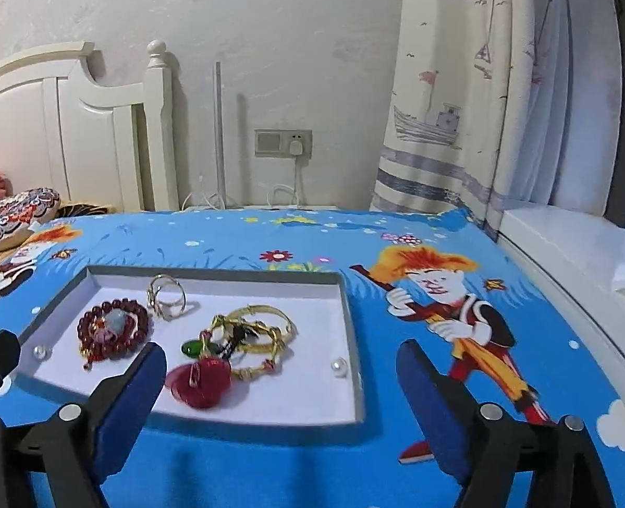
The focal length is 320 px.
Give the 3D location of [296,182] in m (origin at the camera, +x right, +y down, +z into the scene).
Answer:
(-0.048, -0.229, 1.014)

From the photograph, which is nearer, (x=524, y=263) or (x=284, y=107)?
(x=524, y=263)

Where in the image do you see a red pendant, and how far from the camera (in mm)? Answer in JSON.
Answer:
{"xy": [198, 383], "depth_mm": 199}

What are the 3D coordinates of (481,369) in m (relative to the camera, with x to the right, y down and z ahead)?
(0.155, 0.101, 0.249)

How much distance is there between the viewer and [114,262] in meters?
0.377

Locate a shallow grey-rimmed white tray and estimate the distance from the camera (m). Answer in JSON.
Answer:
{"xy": [348, 329], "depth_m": 0.259}

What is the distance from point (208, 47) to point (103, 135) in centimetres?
44.7

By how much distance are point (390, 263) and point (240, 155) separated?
719 millimetres

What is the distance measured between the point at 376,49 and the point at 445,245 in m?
0.709

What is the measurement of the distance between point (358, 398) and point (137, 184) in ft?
3.309

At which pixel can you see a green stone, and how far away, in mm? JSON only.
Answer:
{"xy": [192, 348], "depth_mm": 246}

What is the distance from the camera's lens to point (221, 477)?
0.520 feet

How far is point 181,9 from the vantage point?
2.393 feet

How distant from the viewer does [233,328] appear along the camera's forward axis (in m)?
0.256

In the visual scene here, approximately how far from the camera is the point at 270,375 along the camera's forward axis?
23.7 centimetres

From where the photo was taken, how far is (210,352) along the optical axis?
0.237 m

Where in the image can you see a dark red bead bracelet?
[114,328]

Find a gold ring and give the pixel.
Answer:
(167,302)

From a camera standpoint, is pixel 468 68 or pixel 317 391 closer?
pixel 317 391

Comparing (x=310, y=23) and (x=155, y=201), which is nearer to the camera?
(x=310, y=23)

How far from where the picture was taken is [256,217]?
20.59 inches

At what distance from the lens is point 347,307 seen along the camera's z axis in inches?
10.70

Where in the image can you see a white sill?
[593,272]
